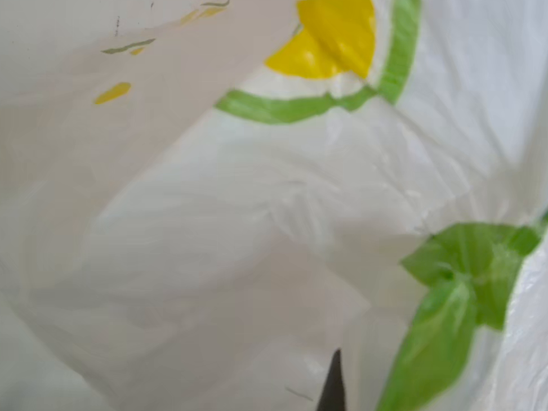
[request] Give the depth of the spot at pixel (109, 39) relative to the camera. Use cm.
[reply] roughly 32.5 cm
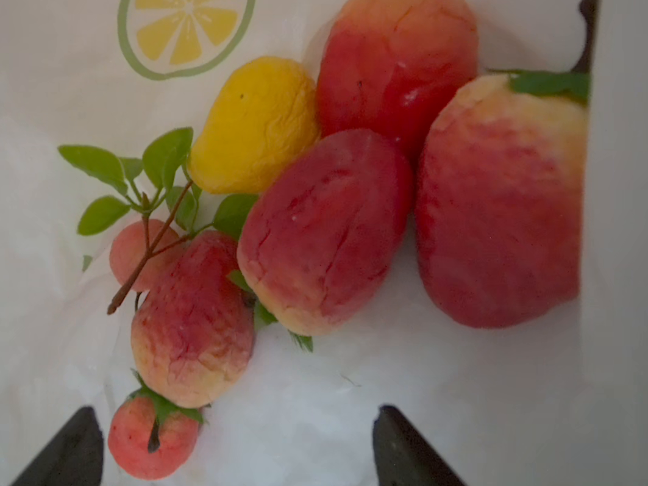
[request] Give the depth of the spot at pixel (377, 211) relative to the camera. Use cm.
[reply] roughly 13.2 cm
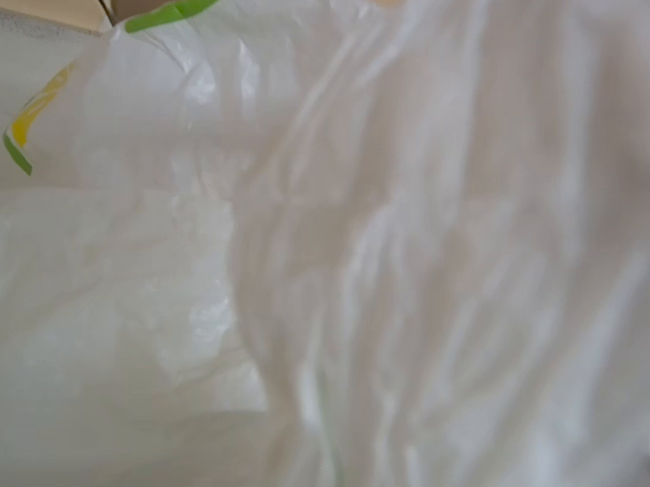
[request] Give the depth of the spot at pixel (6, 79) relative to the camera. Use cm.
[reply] roughly 38.4 cm
